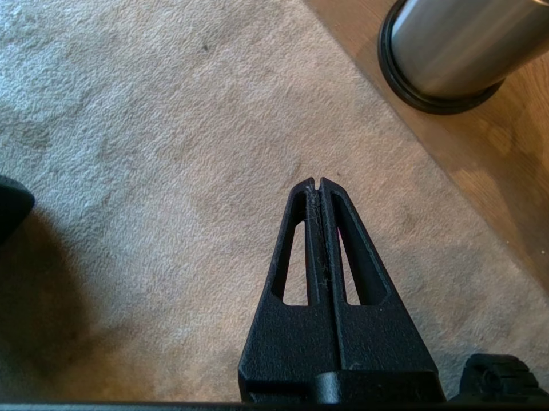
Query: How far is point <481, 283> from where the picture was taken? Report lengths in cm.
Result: Somewhere near 63.3 centimeters.
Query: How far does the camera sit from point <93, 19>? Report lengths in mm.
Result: Depth: 661 millimeters.
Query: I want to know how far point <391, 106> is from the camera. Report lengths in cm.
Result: 65.0 centimeters from the camera.
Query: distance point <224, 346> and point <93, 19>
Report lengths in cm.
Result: I get 61.0 centimeters.
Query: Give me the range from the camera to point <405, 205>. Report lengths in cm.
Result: Maybe 64.1 centimeters.
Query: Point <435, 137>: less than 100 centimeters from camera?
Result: yes
